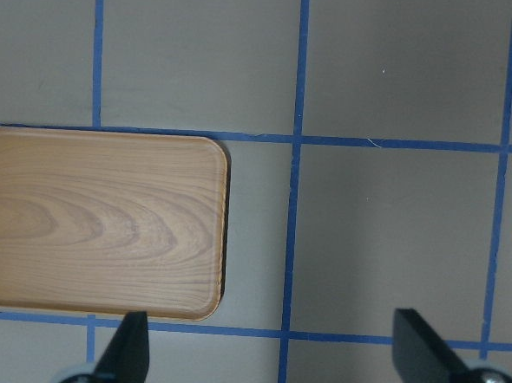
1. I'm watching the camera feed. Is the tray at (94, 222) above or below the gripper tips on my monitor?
above
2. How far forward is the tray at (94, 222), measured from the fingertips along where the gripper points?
335 mm
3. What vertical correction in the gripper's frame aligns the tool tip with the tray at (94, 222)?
37 mm down
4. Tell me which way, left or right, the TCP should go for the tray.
left
